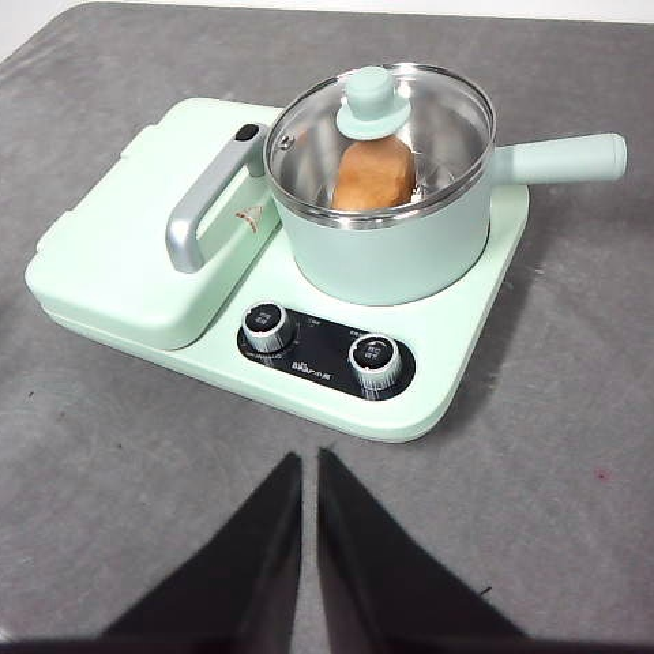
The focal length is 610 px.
The overall length of the lid seen at column 439, row 115 works out to fifteen centimetres.
The physical width of the lid seen at column 439, row 115 comes out to ten centimetres.
